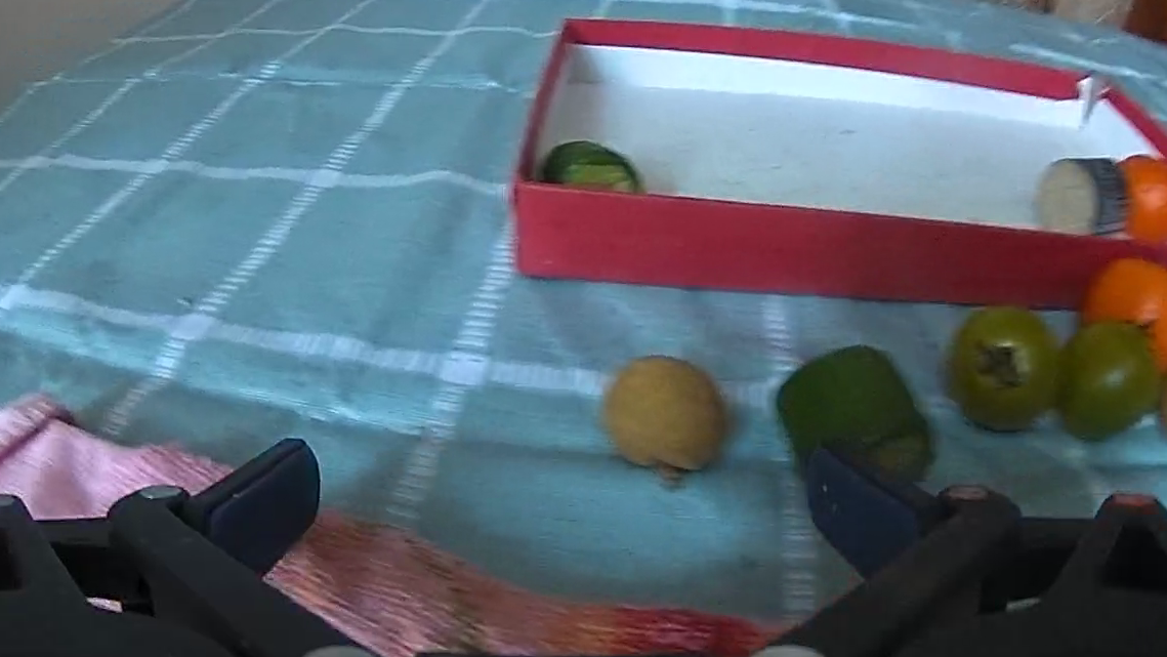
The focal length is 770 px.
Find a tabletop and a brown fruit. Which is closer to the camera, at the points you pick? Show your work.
Tabletop: at (174, 186), depth ~ 29.8 cm
Brown fruit: at (665, 410), depth ~ 16.9 cm
Compare the depths: 16.9 < 29.8
Answer: brown fruit
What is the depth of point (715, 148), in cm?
32.3
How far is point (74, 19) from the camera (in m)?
0.838
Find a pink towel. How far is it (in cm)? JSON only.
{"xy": [72, 485], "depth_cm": 14.5}
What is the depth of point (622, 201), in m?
0.223
